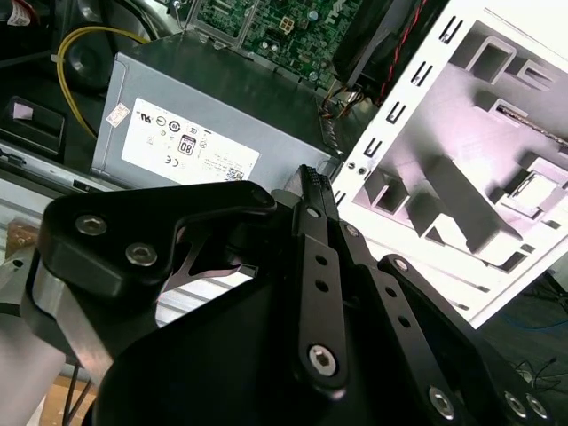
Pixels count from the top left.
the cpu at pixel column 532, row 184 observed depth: 14.6 inches
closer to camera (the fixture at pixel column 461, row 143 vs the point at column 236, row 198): The point at column 236, row 198
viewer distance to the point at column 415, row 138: 14.3 inches
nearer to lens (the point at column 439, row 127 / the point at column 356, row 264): The point at column 356, row 264
